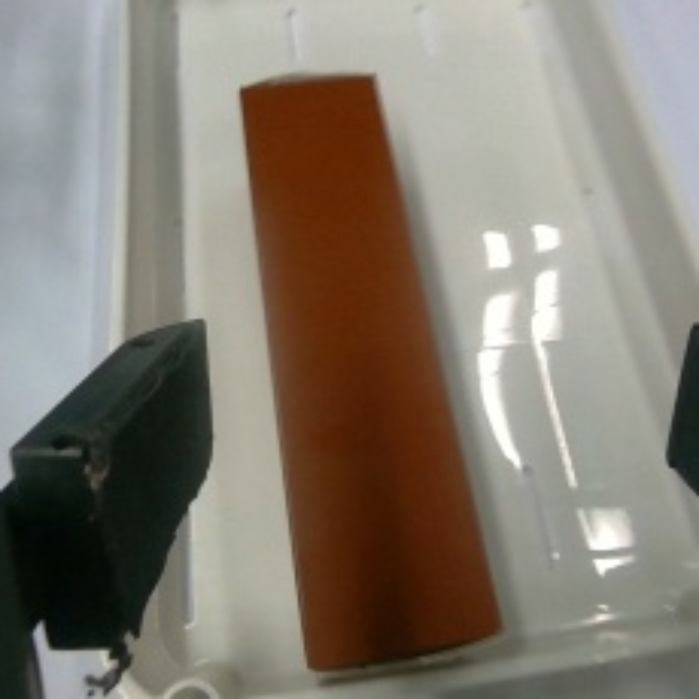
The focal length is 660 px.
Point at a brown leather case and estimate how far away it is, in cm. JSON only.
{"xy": [396, 600], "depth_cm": 16.1}
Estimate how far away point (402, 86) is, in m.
0.30
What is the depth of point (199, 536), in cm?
21.7
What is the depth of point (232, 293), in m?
0.25
